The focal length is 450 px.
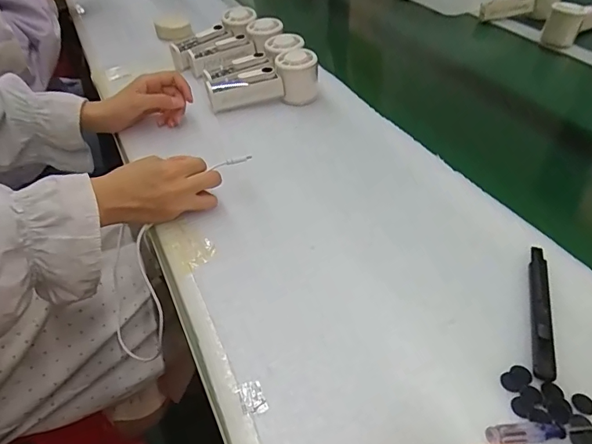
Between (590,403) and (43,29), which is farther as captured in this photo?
(43,29)

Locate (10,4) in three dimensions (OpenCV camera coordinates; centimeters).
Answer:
(-44.9, -34.1, 71.2)

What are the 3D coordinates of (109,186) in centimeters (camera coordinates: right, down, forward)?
(-17.8, -3.4, 43.4)

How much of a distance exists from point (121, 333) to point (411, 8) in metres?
0.949

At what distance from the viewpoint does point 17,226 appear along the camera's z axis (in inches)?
14.72

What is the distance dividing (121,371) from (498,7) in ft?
3.075

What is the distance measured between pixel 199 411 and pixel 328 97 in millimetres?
779

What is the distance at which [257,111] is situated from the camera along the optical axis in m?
0.635

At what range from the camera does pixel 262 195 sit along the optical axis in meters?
0.585

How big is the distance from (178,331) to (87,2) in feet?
2.289

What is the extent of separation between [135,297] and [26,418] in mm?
171

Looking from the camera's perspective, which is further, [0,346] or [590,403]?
[0,346]

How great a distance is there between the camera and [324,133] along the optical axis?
634mm

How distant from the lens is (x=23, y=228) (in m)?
0.382

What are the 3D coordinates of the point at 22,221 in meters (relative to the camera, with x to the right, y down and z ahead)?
(-0.229, 0.000, 0.379)

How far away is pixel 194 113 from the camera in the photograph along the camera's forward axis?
597 mm

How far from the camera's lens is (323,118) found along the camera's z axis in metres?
0.641

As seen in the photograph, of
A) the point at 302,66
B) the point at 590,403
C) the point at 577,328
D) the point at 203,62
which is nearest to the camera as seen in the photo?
the point at 590,403

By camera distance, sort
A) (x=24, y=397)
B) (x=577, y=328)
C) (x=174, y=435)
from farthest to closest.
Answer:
1. (x=174, y=435)
2. (x=24, y=397)
3. (x=577, y=328)

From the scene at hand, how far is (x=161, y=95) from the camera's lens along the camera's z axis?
0.556m

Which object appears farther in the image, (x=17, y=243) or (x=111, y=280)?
(x=111, y=280)

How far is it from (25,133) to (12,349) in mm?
251

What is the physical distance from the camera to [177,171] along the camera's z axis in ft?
1.406
